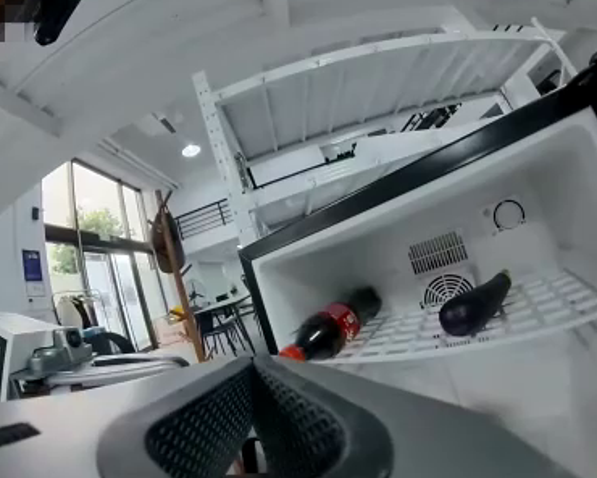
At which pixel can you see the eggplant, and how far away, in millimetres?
(476, 301), 224 mm
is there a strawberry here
no
